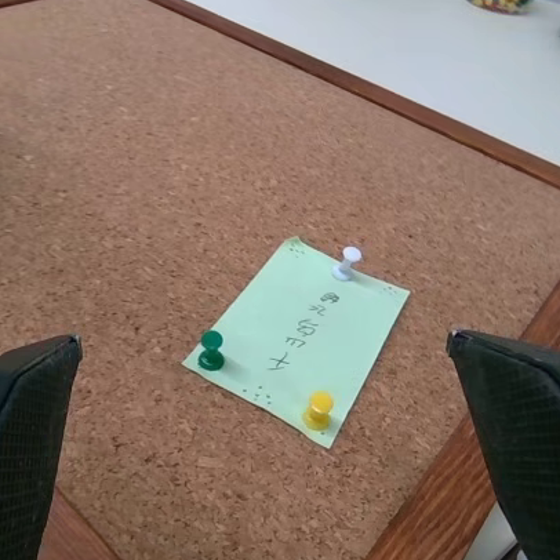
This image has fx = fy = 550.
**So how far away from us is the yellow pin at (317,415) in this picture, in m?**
0.153 m

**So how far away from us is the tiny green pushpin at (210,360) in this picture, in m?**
0.170 m

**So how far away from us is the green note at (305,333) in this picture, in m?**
0.182 m

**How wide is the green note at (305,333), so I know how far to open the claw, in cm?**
5.0 cm

